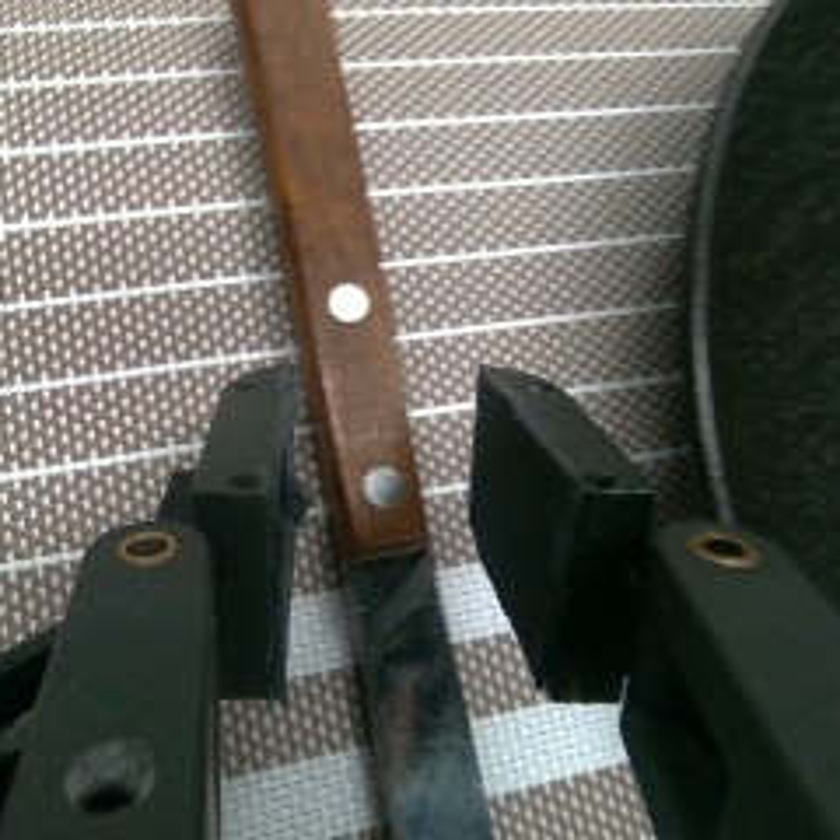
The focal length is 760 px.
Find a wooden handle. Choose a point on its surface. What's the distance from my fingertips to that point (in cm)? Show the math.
Where the fingertips would meet: at (375, 434), depth ~ 11.2 cm
Wooden handle: at (306, 124), depth ~ 11.4 cm
Ahead = object depth - fingertip depth = 11.4 - 11.2 = 0.2 cm
Right of the fingertips ~ -1.0 cm
Down from the fingertips ~ -4.6 cm
Straight-line distance = sqrt(ahead**2 + right**2 + down**2) = sqrt(0.2**2 + (-1.0)**2 + (-4.6)**2) = 4.7 cm
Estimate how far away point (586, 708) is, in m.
0.117
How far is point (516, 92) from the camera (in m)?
0.139
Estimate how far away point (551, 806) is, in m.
0.113
